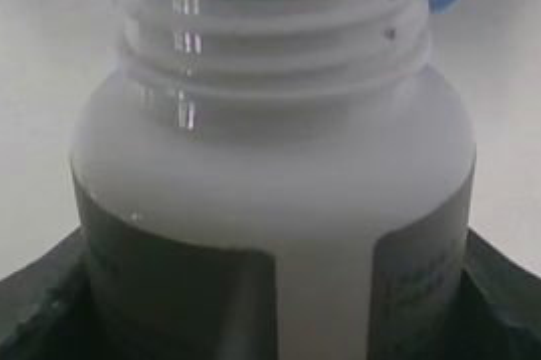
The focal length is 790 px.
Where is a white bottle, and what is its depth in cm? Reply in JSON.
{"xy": [276, 151], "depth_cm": 8.6}
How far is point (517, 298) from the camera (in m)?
0.10
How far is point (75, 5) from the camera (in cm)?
15.6
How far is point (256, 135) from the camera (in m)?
0.09
